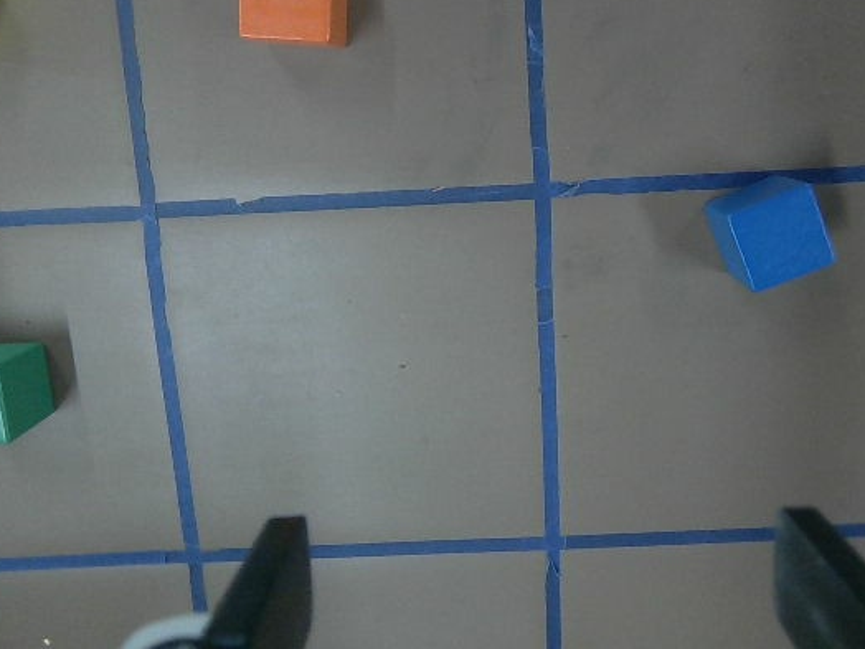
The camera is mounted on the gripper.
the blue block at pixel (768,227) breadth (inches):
2
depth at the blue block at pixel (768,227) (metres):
0.42
